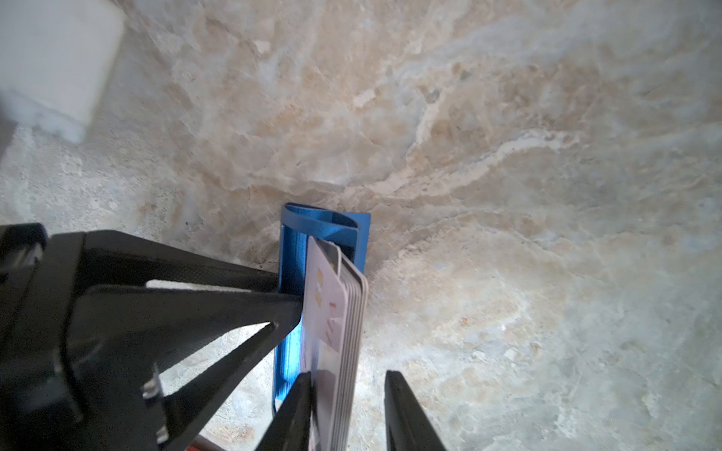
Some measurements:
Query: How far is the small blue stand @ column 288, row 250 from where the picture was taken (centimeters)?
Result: 12.6
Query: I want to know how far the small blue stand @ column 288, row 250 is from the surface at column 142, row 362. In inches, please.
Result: 2.7
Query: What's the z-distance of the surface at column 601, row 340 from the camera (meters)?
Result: 0.131
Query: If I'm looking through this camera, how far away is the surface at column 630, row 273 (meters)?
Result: 0.122
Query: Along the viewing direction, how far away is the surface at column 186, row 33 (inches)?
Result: 5.0
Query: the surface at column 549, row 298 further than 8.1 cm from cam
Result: Yes.
